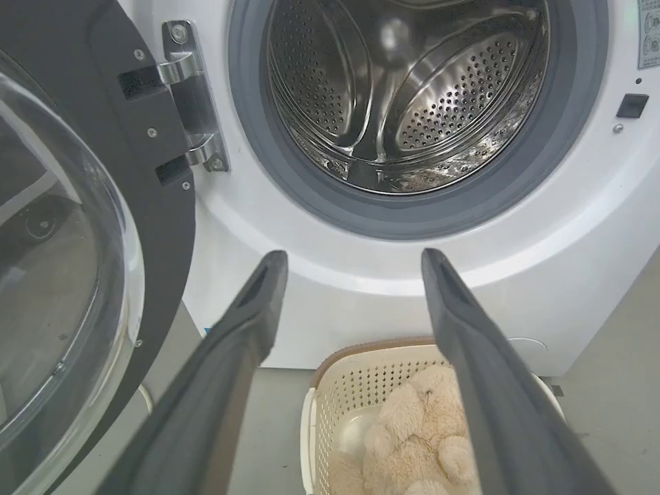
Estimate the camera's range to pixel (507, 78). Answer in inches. 13.1 inches.
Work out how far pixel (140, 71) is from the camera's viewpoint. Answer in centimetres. 26.2 centimetres.
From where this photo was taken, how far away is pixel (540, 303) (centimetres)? 42.3 centimetres.
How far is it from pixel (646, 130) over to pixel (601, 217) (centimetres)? 9.5 centimetres.
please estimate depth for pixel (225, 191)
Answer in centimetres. 39.5 centimetres.
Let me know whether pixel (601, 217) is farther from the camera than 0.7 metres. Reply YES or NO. NO.
